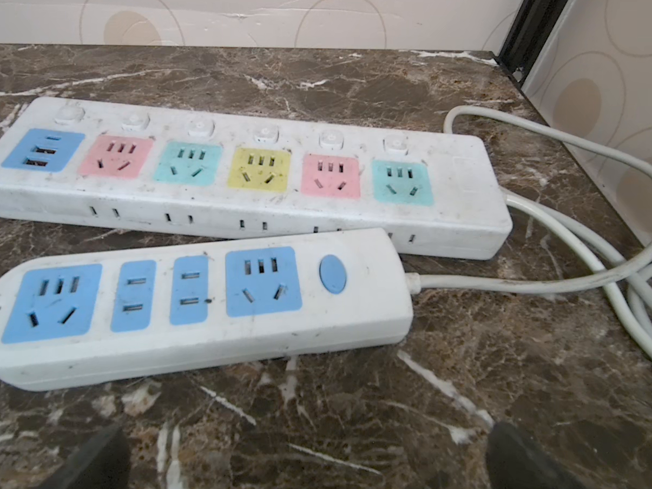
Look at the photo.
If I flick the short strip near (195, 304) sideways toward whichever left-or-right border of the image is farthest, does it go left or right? right
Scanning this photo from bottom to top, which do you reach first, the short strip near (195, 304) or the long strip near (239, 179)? the short strip
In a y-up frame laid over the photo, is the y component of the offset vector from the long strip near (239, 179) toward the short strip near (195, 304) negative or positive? negative
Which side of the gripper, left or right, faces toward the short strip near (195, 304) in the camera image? left
